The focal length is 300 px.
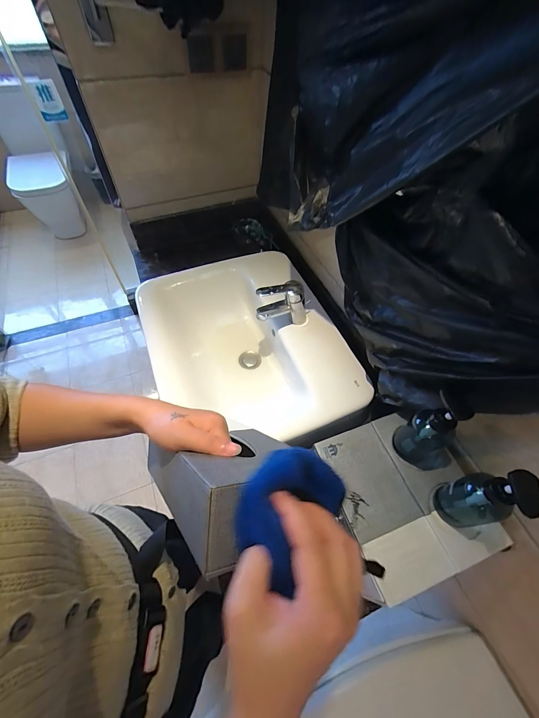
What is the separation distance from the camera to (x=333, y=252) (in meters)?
0.81

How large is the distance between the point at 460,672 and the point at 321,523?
0.73 meters

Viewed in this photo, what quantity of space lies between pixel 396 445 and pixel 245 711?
447 mm

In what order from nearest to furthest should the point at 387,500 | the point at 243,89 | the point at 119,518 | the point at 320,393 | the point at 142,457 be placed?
the point at 119,518 → the point at 387,500 → the point at 320,393 → the point at 243,89 → the point at 142,457

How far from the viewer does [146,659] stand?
305 millimetres

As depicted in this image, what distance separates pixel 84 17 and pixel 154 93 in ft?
0.58

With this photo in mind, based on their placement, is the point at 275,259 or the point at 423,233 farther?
the point at 275,259

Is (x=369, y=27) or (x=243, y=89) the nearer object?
(x=369, y=27)

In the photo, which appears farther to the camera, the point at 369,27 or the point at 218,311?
the point at 218,311

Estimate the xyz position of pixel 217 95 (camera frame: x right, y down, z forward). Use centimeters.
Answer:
(-14.4, -73.7, 83.7)

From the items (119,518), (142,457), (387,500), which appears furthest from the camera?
(142,457)

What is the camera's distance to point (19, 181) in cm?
163.1

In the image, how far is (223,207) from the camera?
1027 millimetres

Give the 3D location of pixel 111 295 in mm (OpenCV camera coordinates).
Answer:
(-1001, -398, 1893)

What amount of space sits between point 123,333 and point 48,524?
1.68m

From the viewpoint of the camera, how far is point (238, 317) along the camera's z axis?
33.96 inches

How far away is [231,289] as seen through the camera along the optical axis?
2.837ft

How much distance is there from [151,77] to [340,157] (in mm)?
545

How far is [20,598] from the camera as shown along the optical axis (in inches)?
7.17

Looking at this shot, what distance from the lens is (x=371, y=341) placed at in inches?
23.09

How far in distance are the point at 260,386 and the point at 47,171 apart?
5.590 feet

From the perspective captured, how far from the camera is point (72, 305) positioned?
1.89 m

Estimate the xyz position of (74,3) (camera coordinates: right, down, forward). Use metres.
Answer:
(-0.429, -0.781, 0.658)
